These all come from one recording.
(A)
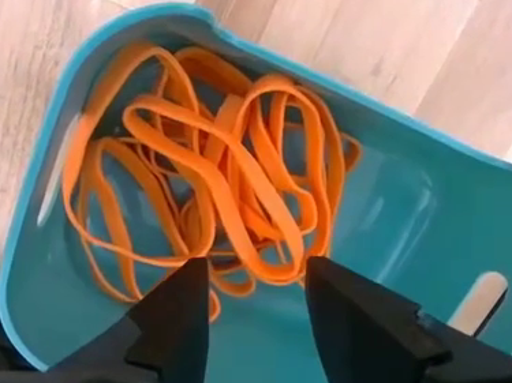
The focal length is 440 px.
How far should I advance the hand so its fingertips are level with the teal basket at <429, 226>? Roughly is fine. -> approximately 7 centimetres
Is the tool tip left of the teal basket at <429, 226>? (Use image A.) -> yes
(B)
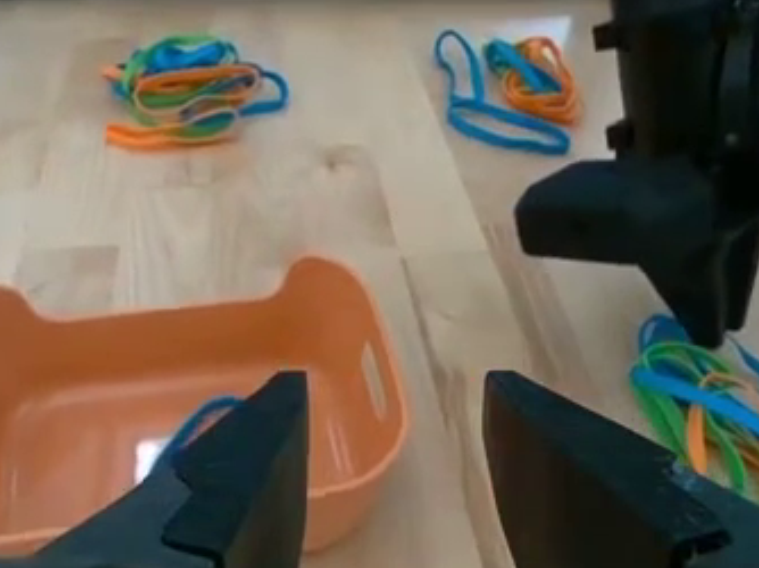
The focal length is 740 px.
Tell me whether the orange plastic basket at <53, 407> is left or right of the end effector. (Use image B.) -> left
